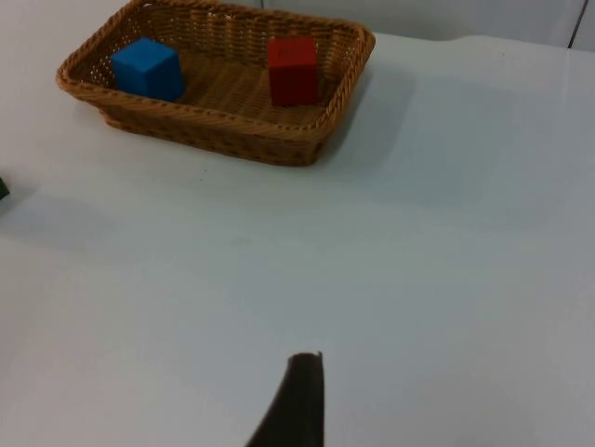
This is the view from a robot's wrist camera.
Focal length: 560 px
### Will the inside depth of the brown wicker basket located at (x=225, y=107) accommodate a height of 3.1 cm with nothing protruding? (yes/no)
yes

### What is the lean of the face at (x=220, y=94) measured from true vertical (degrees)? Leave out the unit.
89

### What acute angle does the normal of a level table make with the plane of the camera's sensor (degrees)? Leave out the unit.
48

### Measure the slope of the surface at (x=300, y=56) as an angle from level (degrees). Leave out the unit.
2

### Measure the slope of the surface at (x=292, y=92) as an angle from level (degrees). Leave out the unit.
88

